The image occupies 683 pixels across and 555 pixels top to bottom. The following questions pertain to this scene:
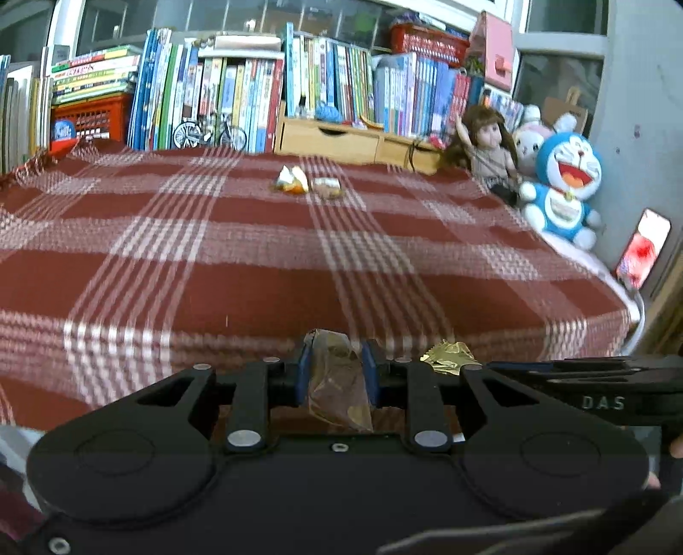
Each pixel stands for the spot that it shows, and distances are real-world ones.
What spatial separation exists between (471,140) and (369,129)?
0.838 ft

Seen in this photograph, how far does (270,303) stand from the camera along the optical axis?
22.6cm

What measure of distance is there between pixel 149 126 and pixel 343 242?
583mm

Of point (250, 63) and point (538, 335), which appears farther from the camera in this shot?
point (250, 63)

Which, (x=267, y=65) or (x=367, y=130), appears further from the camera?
(x=367, y=130)

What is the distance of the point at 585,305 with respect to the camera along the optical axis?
1.026 ft

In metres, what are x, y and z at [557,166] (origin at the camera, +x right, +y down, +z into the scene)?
(0.451, -0.211, 0.523)

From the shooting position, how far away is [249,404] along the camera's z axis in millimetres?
73

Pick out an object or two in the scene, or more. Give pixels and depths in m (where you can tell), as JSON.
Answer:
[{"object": "red plaid bed cover", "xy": [256, 265], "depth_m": 0.264}, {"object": "red crate", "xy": [90, 118], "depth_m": 0.496}, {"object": "small brown wrapper", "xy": [328, 188], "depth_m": 0.448}, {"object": "crumpled clear brownish wrapper", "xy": [337, 389]}, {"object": "phone", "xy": [645, 248]}, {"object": "doll", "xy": [487, 145], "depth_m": 0.673}]

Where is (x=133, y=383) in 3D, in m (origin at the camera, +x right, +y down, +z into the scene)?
(-0.143, 0.080, 0.177)

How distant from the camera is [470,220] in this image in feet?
1.618

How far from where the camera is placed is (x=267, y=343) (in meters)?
0.195

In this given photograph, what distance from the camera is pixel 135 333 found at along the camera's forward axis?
0.171m

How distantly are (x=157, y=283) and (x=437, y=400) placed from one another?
0.217 meters

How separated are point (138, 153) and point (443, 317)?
2.055ft

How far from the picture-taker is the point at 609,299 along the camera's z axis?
0.339 metres

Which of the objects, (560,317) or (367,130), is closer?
(560,317)

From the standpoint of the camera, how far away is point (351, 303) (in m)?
0.242
